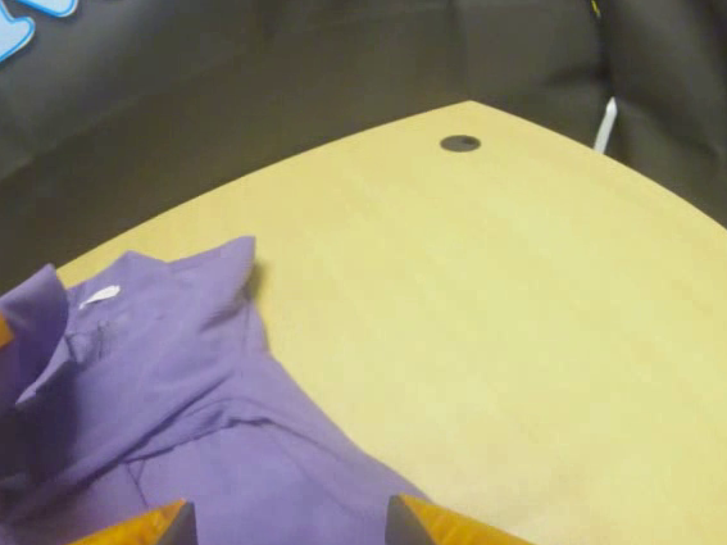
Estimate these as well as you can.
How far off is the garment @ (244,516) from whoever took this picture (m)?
0.197 m.
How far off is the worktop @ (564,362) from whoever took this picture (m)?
0.251 m.
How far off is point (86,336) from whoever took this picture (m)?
0.355 m.
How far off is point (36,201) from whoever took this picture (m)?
0.440 m.
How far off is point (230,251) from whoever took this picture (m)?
0.355 m.
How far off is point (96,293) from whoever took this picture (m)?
0.402 m.
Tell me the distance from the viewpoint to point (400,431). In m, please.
0.236 m.
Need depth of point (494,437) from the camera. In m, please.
0.221 m.
